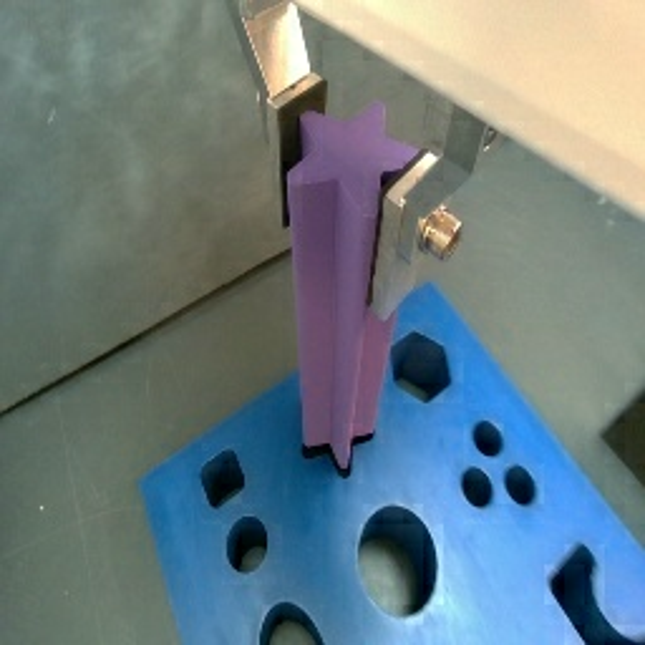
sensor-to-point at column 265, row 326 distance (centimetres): 35.2
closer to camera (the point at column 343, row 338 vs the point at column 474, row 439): point at column 343, row 338
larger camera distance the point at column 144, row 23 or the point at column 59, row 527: point at column 144, row 23
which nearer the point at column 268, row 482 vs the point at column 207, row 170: point at column 268, row 482
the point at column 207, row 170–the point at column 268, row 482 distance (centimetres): 21.7
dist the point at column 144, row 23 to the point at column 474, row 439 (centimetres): 34.7
